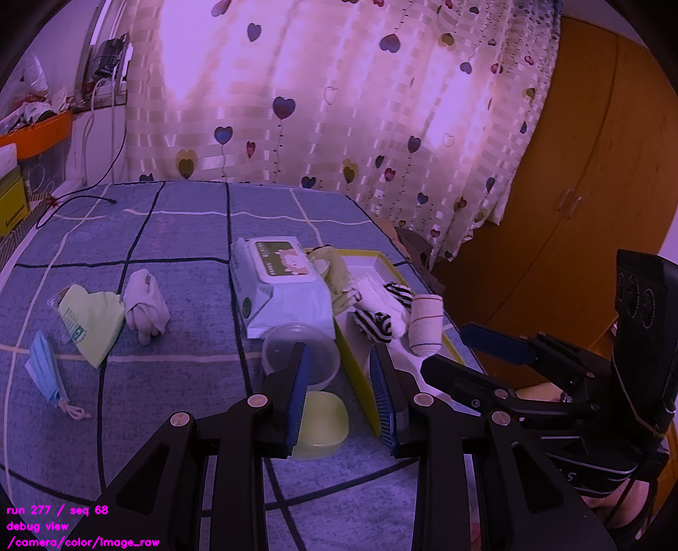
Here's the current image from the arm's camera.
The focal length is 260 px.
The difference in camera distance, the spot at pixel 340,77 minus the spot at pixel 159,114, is 4.3 inches.
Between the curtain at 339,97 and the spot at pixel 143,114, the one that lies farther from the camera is the curtain at 339,97.
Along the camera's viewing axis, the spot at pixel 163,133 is 17.3 inches out.
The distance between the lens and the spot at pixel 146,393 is 7.3 inches.
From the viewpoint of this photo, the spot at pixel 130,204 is 15.2 inches away.
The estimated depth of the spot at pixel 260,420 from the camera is 2.9 inches.
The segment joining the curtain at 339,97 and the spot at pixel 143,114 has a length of 19.4 inches.
